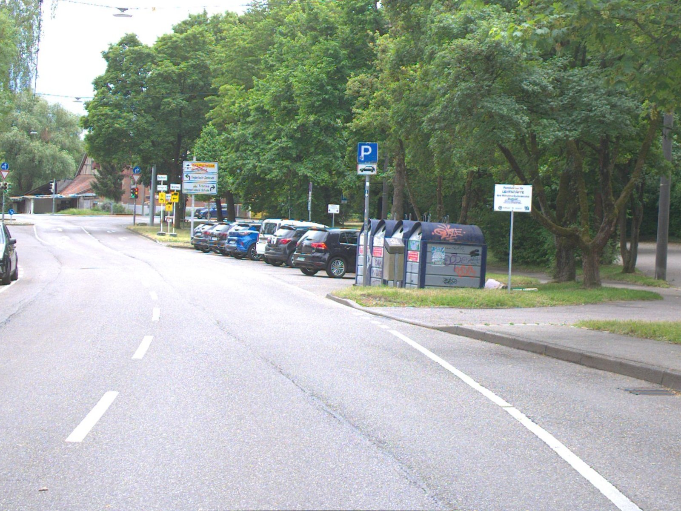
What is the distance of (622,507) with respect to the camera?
26.5 feet

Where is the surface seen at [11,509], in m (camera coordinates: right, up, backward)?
(-1.79, -1.37, -7.92)

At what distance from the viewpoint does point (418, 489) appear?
867cm

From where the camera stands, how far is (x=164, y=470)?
9100mm

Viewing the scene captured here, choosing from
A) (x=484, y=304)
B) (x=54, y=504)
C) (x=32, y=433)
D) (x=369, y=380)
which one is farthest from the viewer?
(x=484, y=304)

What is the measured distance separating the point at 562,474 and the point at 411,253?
20945 millimetres

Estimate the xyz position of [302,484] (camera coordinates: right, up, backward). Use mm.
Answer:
(-225, -1356, -8690)

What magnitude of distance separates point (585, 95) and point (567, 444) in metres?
19.9

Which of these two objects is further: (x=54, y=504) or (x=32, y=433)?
(x=32, y=433)

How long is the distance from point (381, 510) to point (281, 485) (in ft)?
2.93

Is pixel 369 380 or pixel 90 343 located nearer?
pixel 369 380

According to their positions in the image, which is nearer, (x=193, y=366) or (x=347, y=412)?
(x=347, y=412)

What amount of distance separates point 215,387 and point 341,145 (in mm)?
57418

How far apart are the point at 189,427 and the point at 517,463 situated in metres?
2.71

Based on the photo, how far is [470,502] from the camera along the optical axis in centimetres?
821

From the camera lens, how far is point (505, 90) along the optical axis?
27700mm

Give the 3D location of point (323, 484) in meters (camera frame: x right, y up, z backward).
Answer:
(-0.10, -1.36, -8.73)

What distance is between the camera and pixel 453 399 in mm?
12754

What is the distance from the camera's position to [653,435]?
10.8 m

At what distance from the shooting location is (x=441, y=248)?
1226 inches

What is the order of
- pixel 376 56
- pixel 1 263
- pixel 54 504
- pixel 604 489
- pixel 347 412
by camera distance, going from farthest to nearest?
pixel 376 56, pixel 1 263, pixel 347 412, pixel 604 489, pixel 54 504

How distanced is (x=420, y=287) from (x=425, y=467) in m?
22.6

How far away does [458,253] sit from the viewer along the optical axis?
31.2 metres
